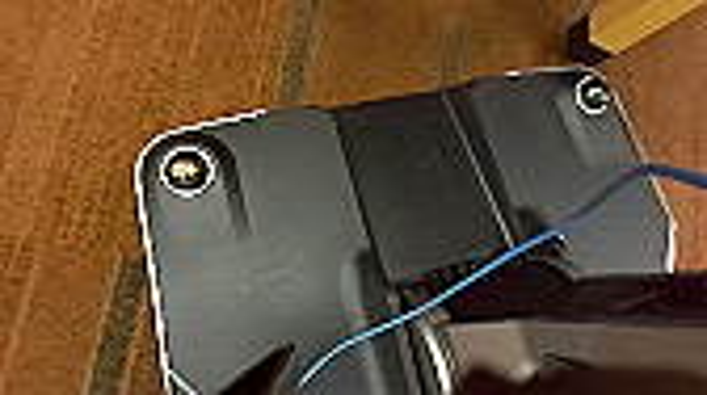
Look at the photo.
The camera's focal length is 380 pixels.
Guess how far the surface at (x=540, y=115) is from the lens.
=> 0.518 m.
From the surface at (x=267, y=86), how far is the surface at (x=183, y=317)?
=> 0.462 m.
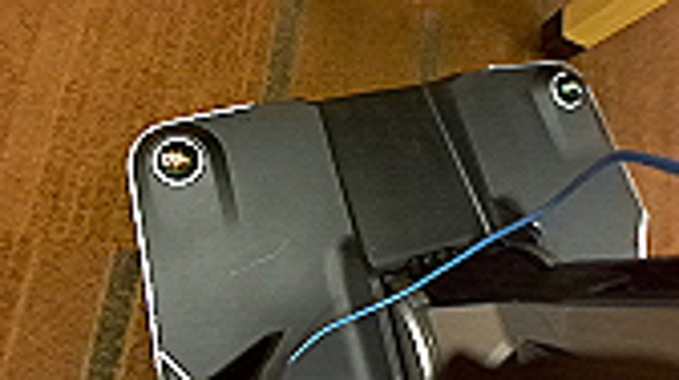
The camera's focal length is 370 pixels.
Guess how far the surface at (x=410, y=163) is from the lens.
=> 0.492 m.
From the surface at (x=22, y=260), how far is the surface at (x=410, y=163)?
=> 0.624 m.
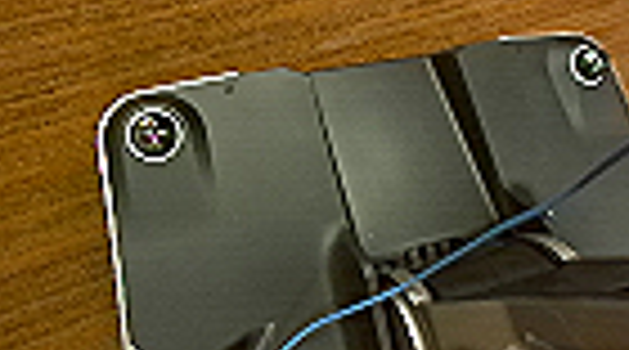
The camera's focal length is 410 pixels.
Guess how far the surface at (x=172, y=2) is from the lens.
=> 0.718 m.
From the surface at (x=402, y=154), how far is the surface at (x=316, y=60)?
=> 0.344 m.
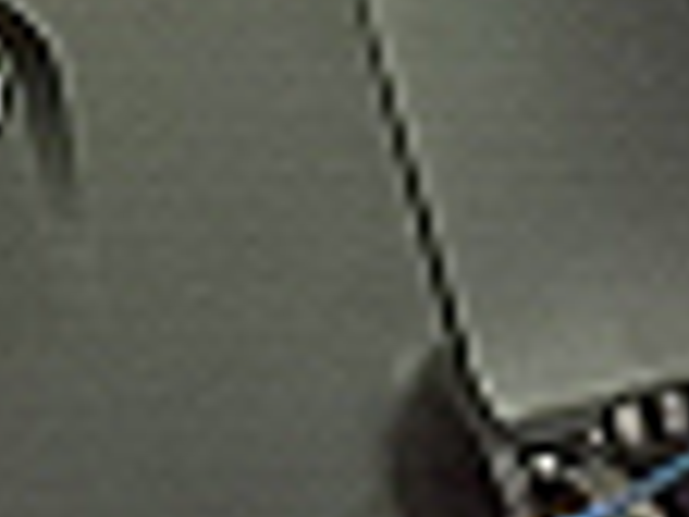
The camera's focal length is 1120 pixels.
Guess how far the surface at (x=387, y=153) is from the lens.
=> 0.438 m.
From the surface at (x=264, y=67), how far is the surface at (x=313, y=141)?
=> 0.035 m.
